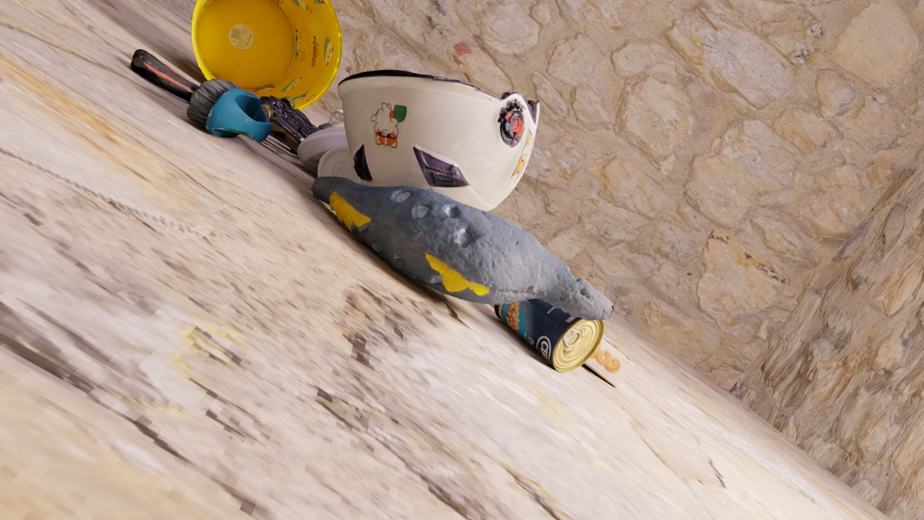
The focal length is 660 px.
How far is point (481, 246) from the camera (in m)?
0.631
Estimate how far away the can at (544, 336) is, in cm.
76.1
